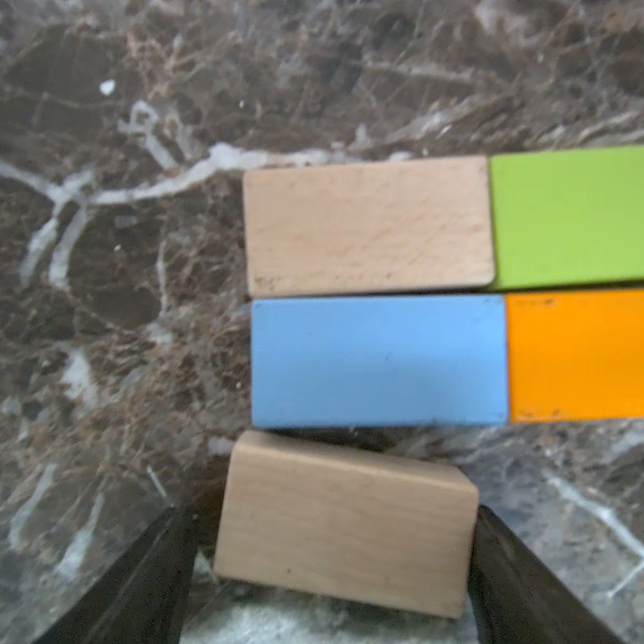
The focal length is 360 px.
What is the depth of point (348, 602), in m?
0.098
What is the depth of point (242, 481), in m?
0.084
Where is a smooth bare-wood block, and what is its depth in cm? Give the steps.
Position in the image: (348, 524)
Edges: (224, 501), (470, 545)
Size in pixels = sqrt((470 - 224)**2 + (545 - 501)**2) = 250 px
Physical size ~ 5.8 cm
Distance = focal length * physical size / size in pixels = 360 * 5.8 / 250 = 8.4 cm
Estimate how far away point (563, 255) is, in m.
0.086
